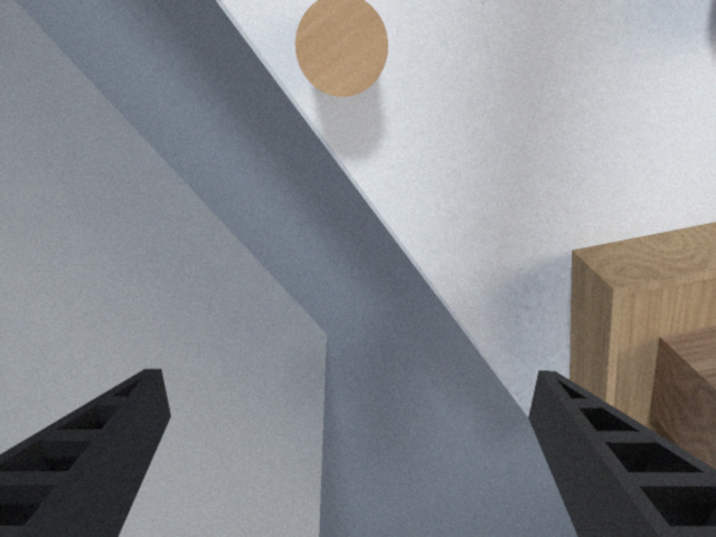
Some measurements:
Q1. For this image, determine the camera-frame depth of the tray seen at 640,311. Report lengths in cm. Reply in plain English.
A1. Depth: 22 cm.

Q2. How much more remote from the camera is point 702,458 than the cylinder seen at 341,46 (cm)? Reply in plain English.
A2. Something like 9 cm.

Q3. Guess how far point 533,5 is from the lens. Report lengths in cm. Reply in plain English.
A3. 16 cm from the camera.

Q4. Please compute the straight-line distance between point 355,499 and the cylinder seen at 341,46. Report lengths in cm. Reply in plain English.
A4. roughly 134 cm

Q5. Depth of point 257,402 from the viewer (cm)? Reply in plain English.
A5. About 65 cm from the camera.

